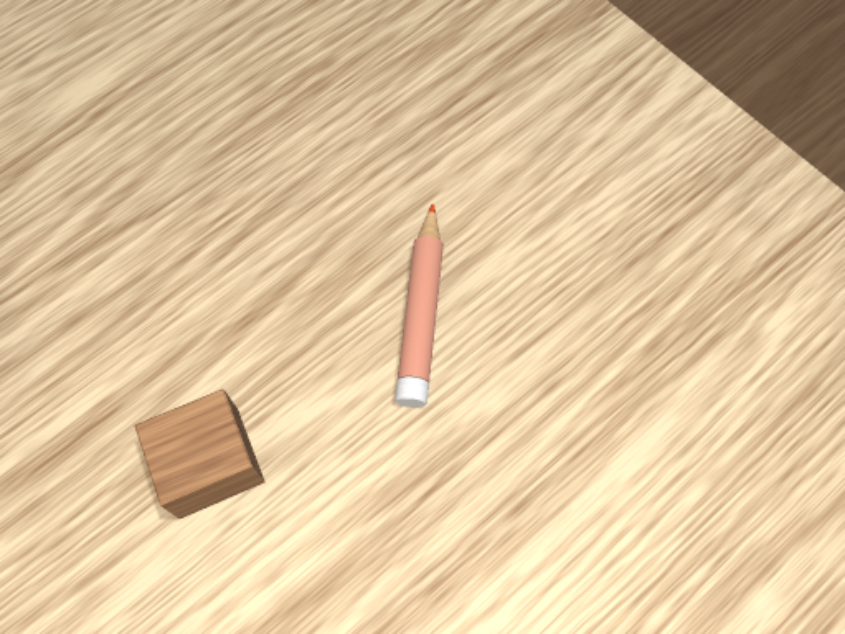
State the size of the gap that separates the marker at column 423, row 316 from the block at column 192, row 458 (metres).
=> 0.085 meters
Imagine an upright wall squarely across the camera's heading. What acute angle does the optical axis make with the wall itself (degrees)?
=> 23°
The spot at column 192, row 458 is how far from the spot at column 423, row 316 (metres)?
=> 0.151 meters
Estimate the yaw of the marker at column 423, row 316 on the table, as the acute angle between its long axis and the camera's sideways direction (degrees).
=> 84°
